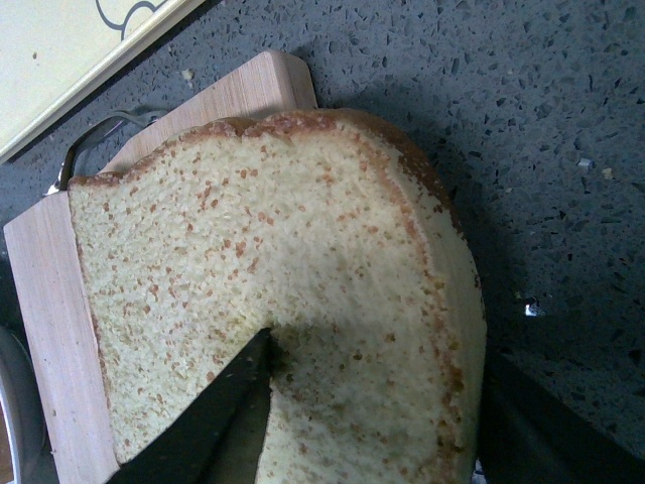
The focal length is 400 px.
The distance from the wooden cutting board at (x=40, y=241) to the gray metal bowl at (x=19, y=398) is 0.11 m.
